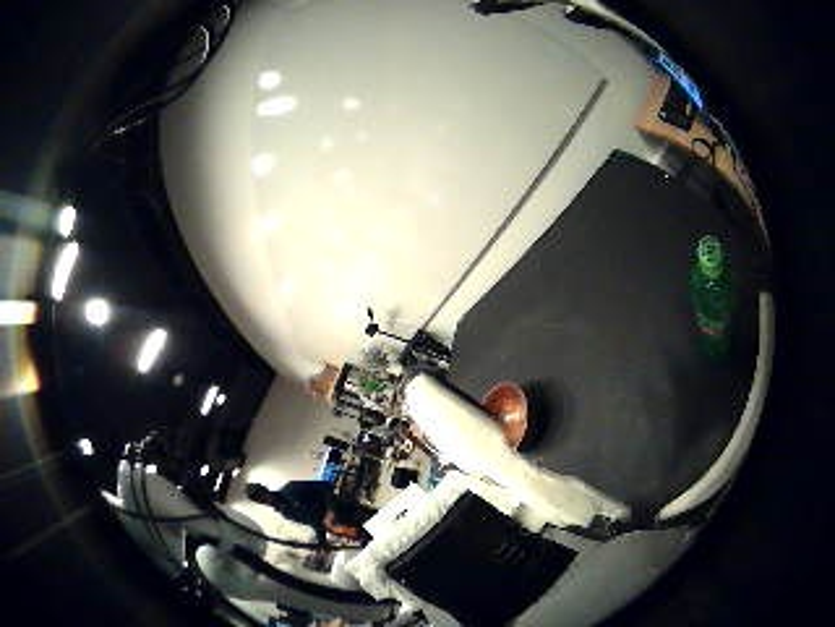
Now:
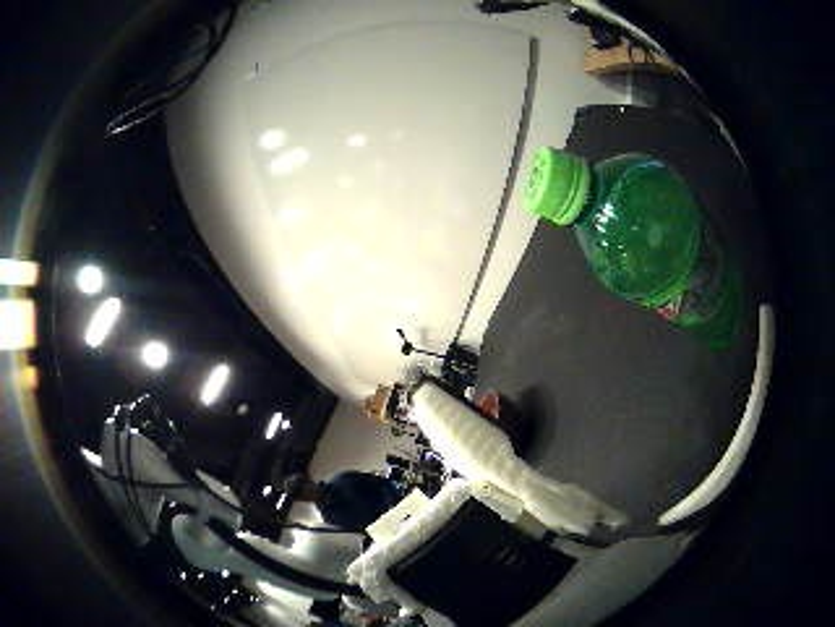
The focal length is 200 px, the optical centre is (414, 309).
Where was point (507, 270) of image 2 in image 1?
[498, 270]
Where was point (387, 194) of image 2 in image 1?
[403, 160]
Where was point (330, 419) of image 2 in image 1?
[266, 395]
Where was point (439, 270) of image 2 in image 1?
[432, 254]
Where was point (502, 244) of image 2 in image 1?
[501, 245]
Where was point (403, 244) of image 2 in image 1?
[401, 217]
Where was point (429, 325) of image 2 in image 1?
[398, 307]
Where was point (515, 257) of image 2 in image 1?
[511, 258]
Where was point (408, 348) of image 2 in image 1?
[372, 330]
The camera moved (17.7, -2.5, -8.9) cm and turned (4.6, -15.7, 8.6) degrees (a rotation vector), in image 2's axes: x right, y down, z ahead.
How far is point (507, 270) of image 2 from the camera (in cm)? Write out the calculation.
In image 1: (498, 270)
Lens distortion: small
Without the rotation = (498, 270) rotated by (-4.6, 15.7, -8.6) degrees = (563, 263)
Disparity in x = 563 - 507 = 56 px
Pixels from centre = 563 - 414 = 149 px
Depth = (focal length * move right - pixels from centre * move ahead) / disparity = (200 * 17.7 - 149 * (-8.9)) / 56 = (3540 - (-1326.1)) / 56 = 4866.1 / 56 = 86.9 cm
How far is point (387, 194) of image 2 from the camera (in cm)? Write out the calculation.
In image 1: (403, 160)
Lens distortion: too large to triangulate
Depth by eye: about 78.3 cm
